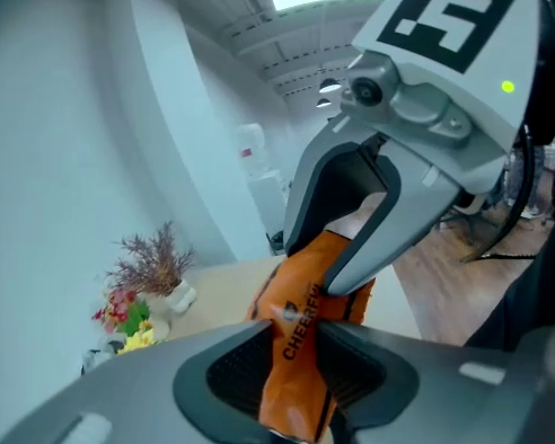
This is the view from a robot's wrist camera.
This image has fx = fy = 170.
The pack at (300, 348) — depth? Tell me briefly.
About 9.1 centimeters from the camera.
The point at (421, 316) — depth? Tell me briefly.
About 76.0 centimeters from the camera.
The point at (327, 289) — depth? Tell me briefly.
About 9.4 centimeters from the camera.
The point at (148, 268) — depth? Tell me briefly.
About 40.0 centimeters from the camera.
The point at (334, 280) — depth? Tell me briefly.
About 8.9 centimeters from the camera.
